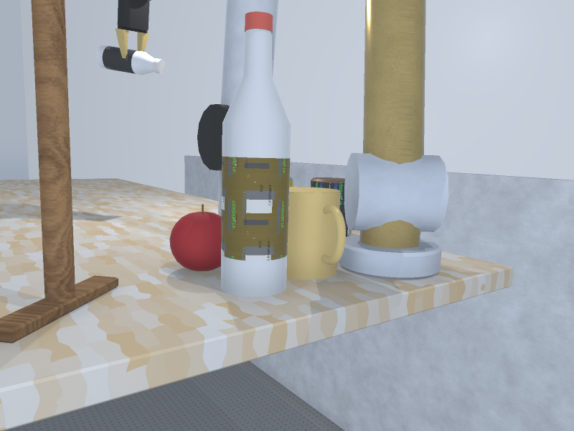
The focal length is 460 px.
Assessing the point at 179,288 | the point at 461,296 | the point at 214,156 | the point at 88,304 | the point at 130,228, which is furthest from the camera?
the point at 130,228

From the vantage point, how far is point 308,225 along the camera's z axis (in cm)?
56.6

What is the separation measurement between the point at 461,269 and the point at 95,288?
0.478 meters

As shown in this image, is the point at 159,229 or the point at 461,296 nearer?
the point at 461,296

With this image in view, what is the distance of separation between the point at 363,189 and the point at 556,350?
0.686 metres

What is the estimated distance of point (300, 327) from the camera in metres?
0.446

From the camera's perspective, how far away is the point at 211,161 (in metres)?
0.694

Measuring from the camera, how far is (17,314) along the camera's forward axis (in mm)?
400

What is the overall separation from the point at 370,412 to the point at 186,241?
1106 mm

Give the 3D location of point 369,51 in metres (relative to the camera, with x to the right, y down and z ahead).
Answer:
(0.112, -0.222, 0.627)

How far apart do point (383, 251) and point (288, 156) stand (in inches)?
7.21

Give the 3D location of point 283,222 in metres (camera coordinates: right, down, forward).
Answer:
(-0.004, 0.008, 0.511)

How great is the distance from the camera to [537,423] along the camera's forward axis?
1013mm

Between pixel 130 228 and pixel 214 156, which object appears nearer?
pixel 214 156

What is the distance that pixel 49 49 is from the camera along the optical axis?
0.403m

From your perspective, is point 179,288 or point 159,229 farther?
point 159,229

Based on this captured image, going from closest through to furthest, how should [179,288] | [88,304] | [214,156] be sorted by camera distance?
[88,304]
[179,288]
[214,156]

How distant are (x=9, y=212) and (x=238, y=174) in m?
0.817

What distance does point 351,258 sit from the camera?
0.611 metres

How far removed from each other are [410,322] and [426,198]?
0.779 meters

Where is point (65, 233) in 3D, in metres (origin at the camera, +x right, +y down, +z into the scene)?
(-0.206, 0.016, 0.430)

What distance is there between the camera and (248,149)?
0.481 meters

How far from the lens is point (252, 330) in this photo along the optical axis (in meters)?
0.414
